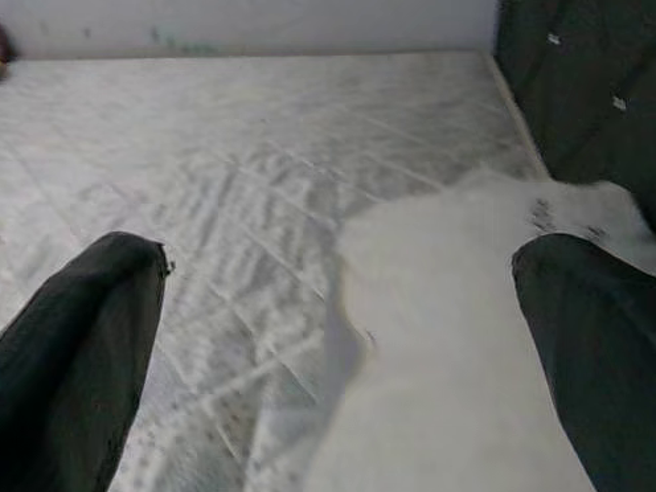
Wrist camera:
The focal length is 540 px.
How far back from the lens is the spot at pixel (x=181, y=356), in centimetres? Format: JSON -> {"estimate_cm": 60.1}
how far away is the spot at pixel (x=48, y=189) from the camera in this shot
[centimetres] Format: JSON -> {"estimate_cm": 88.7}
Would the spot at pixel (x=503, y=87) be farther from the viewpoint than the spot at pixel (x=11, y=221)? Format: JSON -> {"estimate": true}
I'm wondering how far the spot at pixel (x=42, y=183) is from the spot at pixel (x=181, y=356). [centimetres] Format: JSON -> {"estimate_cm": 50.1}
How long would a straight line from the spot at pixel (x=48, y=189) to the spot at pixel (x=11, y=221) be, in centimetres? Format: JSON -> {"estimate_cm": 9.1}
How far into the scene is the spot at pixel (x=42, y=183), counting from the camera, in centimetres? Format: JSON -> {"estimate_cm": 90.3}
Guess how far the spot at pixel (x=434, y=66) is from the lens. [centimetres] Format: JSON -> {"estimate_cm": 119.3}
